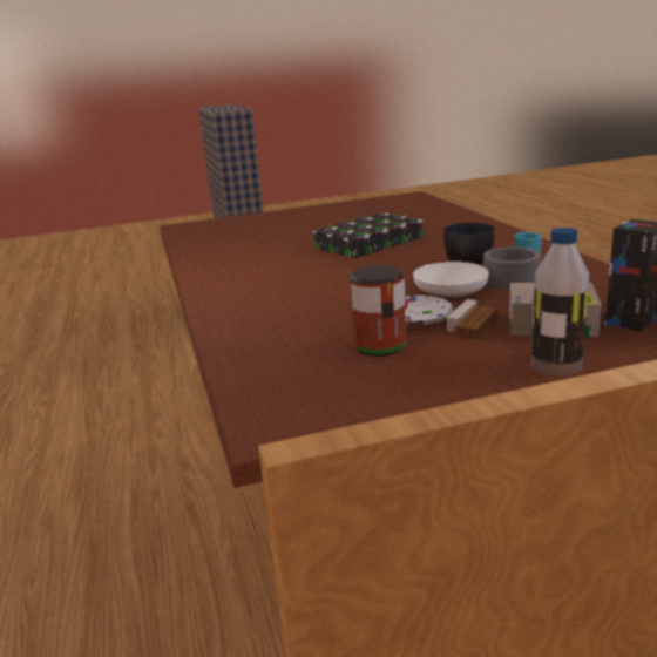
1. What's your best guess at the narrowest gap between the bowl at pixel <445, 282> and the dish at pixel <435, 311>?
about 0.019 m
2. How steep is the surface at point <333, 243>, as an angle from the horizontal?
about 90°
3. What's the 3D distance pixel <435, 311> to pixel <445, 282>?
about 0.141 m
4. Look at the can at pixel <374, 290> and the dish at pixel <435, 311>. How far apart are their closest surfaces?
about 0.024 m
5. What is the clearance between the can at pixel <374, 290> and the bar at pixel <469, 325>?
about 0.073 m
